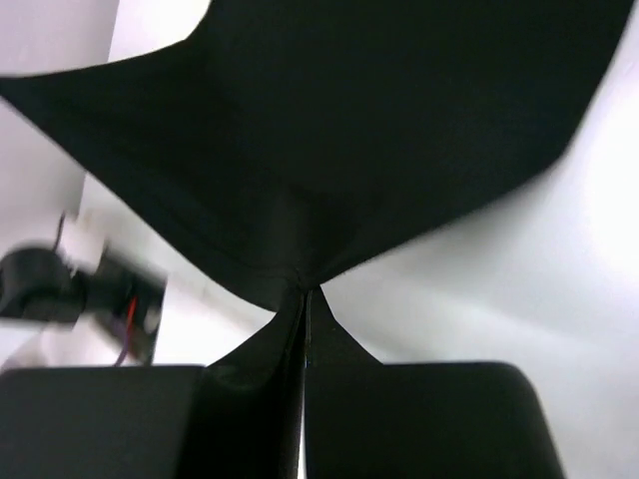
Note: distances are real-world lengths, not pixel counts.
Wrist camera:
Going straight from point (521,183) to point (567,301) covers 0.07 metres.
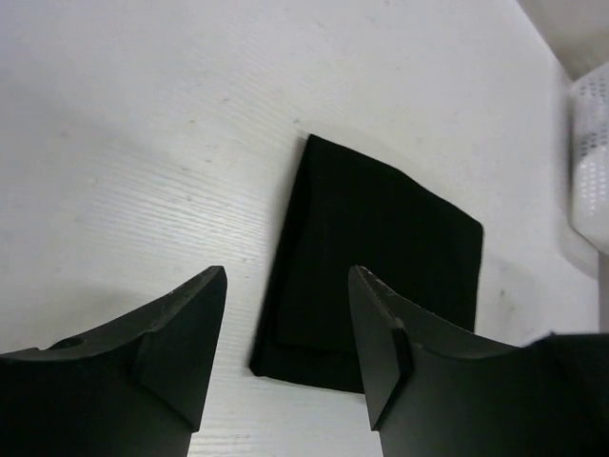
Going straight from point (475,62) to point (348,20) covers 0.22 metres.
